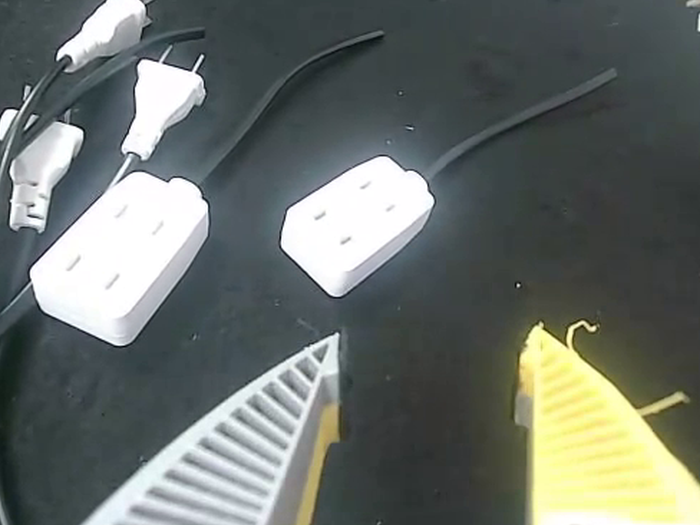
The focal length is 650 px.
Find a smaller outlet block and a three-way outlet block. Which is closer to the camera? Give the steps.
Smaller outlet block: at (356, 224), depth ~ 21.2 cm
Three-way outlet block: at (118, 254), depth ~ 18.6 cm
Compare the depths: 18.6 < 21.2
Closer: three-way outlet block
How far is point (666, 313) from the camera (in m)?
0.249
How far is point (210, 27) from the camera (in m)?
0.277
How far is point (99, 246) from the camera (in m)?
0.186
